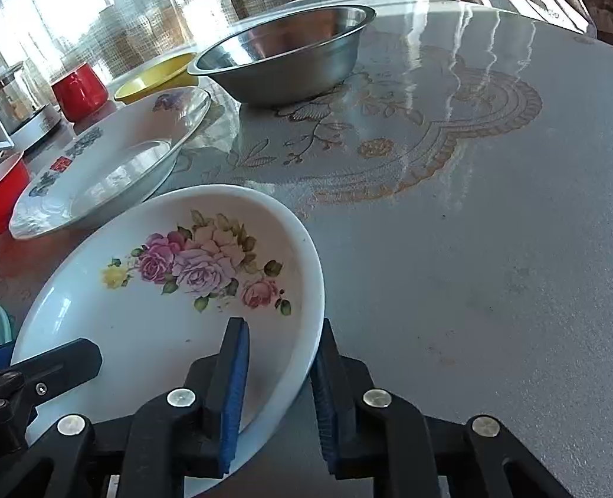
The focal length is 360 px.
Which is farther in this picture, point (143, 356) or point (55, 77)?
point (55, 77)

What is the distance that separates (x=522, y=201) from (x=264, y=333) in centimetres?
13.1

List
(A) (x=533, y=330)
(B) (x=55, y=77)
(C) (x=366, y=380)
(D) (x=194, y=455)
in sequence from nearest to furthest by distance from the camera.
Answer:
(D) (x=194, y=455) → (C) (x=366, y=380) → (A) (x=533, y=330) → (B) (x=55, y=77)

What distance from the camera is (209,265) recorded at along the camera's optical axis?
0.538ft

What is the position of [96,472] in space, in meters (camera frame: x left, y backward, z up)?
(0.046, -0.060, -0.052)

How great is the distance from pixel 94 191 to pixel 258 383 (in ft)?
0.81

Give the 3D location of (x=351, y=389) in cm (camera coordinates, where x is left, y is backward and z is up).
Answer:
(-1.1, -8.4, -3.4)

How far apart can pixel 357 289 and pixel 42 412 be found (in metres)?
0.14

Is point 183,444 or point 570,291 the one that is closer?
point 183,444

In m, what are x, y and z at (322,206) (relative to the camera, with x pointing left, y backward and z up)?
(-0.008, -0.182, 0.022)

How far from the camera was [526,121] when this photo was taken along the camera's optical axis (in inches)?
7.38

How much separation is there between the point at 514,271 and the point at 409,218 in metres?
0.05

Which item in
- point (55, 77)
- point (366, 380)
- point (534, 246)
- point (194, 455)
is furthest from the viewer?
point (55, 77)

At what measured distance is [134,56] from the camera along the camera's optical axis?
34.92 inches

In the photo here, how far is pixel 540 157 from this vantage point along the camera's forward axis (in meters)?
0.17

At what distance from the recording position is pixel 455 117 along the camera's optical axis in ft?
0.68

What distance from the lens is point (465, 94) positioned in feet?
0.74

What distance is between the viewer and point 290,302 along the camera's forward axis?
0.13 m

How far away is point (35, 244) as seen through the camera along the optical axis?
253 mm

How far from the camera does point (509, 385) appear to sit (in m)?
0.10

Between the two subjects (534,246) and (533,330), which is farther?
(534,246)

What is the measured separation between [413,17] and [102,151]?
0.41 meters

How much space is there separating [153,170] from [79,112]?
16.97 inches
